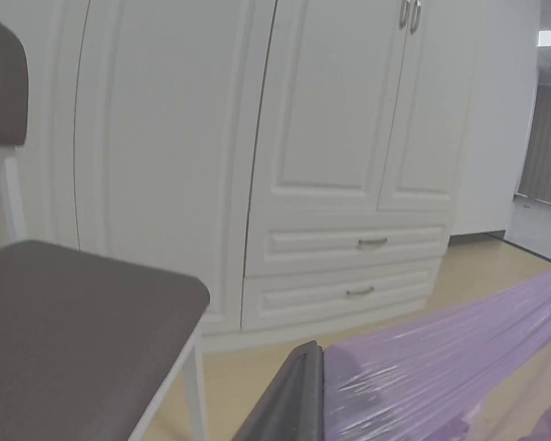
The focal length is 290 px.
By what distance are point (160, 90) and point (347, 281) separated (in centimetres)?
75.3

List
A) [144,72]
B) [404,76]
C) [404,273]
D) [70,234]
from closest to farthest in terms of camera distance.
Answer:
1. [144,72]
2. [70,234]
3. [404,76]
4. [404,273]

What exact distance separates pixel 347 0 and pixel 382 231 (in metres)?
0.682

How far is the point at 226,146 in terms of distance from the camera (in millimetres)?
658

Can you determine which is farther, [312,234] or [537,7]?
[537,7]

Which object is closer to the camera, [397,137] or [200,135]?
[200,135]

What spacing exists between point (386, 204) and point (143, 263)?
70.1 cm

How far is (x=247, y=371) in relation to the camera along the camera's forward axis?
796 millimetres

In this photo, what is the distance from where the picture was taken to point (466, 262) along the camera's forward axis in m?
1.671

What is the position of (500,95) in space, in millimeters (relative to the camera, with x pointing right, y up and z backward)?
(1609, 895, -1614)

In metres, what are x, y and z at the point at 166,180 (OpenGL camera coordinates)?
(-0.245, 0.086, -0.641)

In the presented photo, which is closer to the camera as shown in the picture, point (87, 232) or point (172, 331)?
point (172, 331)

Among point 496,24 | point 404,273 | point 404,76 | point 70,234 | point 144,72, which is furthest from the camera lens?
point 496,24

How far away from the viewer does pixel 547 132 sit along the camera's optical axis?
4.379m

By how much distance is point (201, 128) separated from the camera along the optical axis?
62.7cm

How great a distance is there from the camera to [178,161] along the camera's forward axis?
0.636 metres

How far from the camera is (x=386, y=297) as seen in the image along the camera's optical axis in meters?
1.011

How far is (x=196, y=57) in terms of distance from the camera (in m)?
0.570

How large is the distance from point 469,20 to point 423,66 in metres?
0.315

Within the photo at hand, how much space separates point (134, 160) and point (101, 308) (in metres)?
0.381

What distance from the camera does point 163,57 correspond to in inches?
21.62

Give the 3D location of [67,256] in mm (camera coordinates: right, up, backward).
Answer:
(-323, -59, -410)

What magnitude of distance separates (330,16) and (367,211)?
1.813ft
